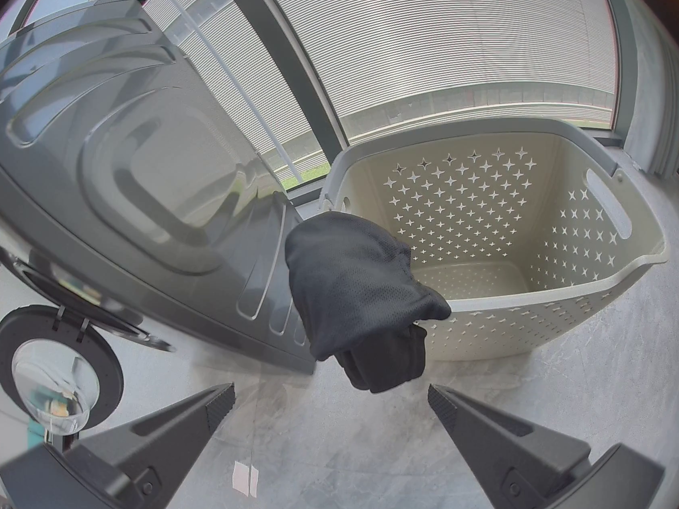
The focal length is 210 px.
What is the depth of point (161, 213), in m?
0.20
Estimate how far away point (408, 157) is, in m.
0.27
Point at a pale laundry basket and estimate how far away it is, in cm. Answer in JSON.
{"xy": [458, 186], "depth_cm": 29.4}
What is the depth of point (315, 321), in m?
0.15
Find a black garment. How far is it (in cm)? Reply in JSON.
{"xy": [359, 300], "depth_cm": 13.4}
